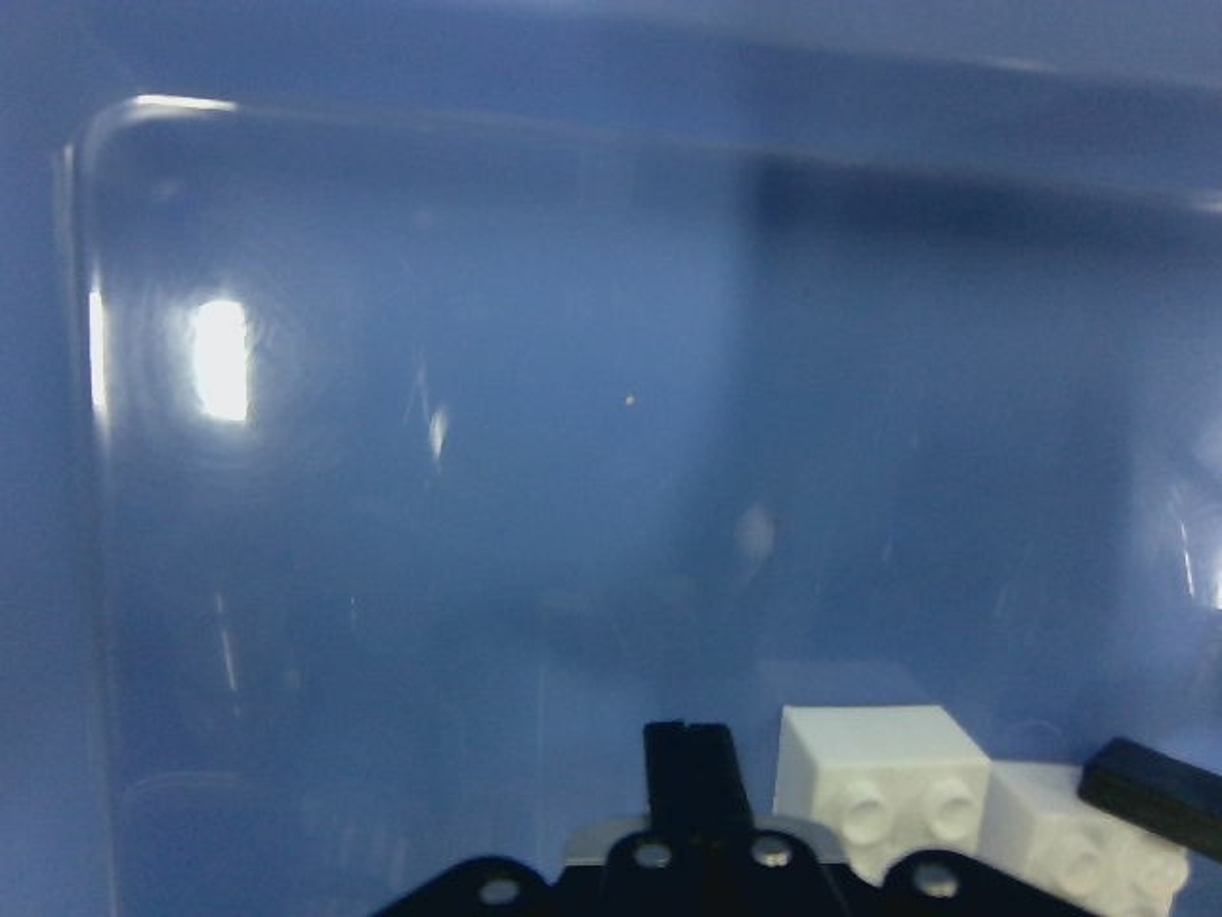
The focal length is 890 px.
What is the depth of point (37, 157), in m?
0.122
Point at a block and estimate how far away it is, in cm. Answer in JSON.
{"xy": [892, 778], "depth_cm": 15.2}
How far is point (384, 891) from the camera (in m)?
0.167
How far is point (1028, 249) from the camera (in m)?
0.154
